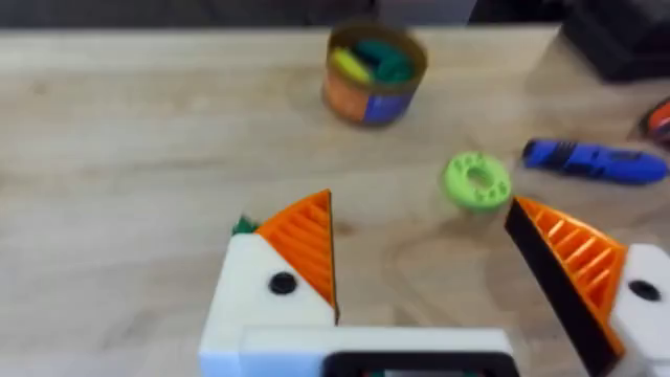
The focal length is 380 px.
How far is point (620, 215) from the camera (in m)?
0.535
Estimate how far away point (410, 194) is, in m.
0.507
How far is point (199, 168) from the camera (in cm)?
48.7
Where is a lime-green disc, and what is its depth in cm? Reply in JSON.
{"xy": [475, 177], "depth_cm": 53.3}
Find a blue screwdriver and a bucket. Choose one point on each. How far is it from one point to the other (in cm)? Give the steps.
Blue screwdriver: pixel (587, 160), depth ≈ 53.5 cm
Bucket: pixel (371, 103), depth ≈ 50.4 cm
Gap in the image plane ≈ 31.6 cm
Depth gap = 53.5 − 50.4 = 3.1 cm
Total distance = √(gap in the image plane² + depth gap²) = √(31.6² + 3.1²) = 31.8 cm
